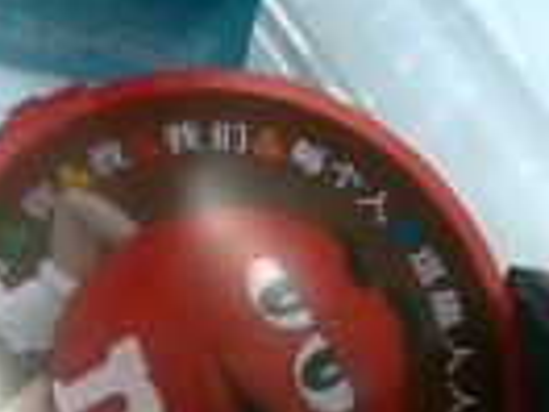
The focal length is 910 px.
Estimate the distance between the camera and the point at [151, 193].
Approximately 8.3 cm.
what is distance of the point at [93, 143] to the camera
Approximately 8.2 cm.
Find a round red-rimmed candy tub. Give the pixel, then the depth in centimetres. If something is missing from the image, reply 'N/A'.
[214, 393], 8.1 cm
